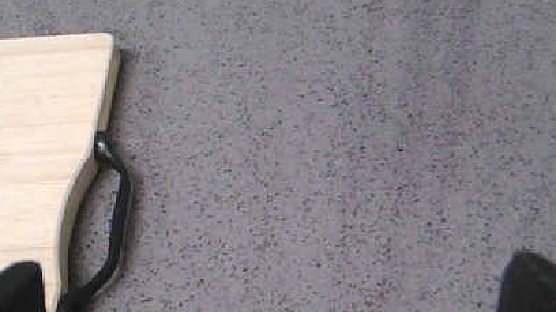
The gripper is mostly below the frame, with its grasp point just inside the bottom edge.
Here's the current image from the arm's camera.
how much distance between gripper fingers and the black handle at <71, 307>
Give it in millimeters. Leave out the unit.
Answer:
209
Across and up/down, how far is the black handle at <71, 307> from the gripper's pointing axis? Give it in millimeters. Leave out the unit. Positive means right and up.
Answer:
(-91, -110)
